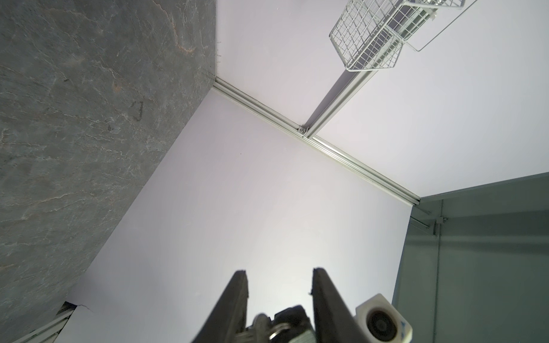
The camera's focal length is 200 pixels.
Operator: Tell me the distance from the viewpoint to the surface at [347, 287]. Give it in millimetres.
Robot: ~727 mm
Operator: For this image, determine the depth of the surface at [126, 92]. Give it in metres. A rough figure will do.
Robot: ~0.33 m
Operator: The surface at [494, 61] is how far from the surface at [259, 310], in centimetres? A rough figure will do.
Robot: ~80 cm
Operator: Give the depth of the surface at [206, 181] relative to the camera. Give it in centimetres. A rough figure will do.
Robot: ~66 cm
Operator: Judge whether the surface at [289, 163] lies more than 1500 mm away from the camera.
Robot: no
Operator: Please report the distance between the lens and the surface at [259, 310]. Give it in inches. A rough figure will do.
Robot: ~25 in
